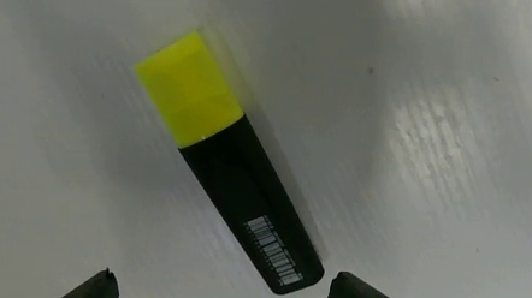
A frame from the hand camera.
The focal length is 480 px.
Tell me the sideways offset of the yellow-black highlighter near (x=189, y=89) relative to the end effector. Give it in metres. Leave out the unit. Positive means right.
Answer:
-0.011
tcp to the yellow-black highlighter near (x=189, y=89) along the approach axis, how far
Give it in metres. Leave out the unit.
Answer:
0.054
